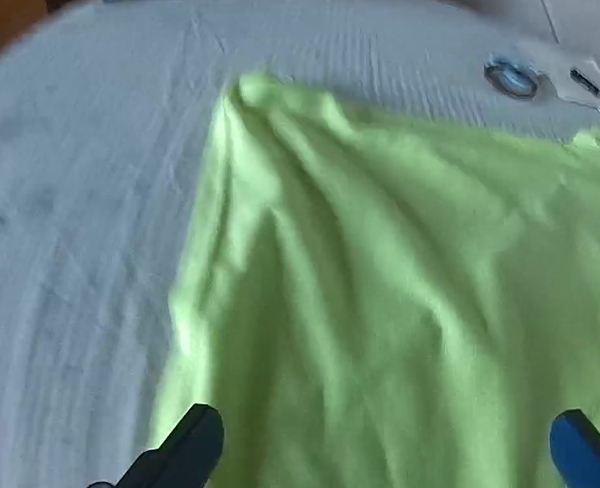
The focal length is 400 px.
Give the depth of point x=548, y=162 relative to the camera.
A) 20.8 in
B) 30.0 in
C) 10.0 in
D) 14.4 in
C) 10.0 in
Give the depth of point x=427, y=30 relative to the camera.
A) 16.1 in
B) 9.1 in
A) 16.1 in
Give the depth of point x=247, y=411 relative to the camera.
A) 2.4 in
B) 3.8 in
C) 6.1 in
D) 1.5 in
C) 6.1 in
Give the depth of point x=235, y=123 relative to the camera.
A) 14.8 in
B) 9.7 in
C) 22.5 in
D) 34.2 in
B) 9.7 in
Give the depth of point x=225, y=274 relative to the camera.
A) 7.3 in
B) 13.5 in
A) 7.3 in
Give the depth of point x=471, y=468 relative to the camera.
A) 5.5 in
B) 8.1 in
A) 5.5 in
